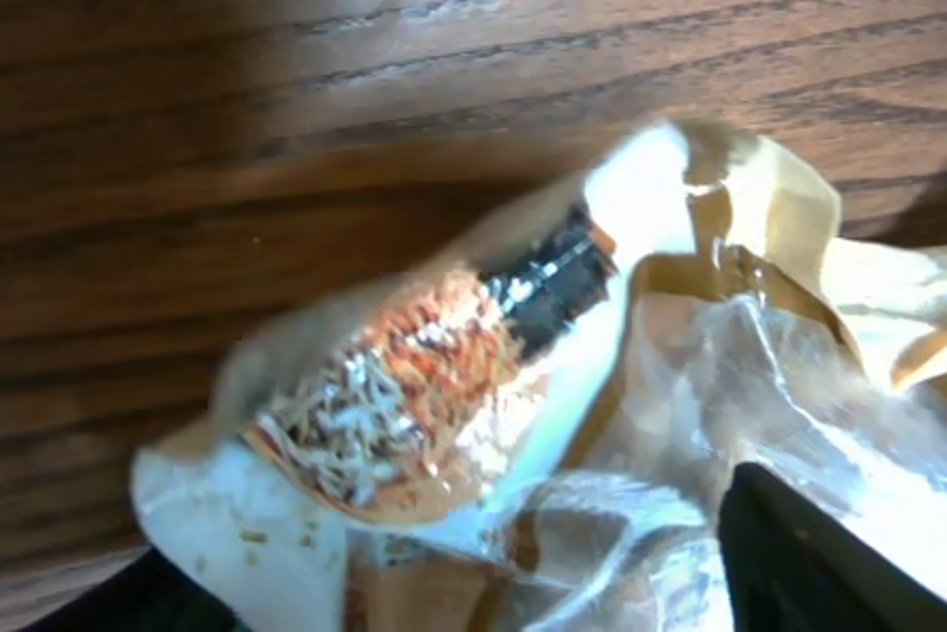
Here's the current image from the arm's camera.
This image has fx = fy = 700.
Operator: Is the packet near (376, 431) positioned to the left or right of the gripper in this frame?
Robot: left
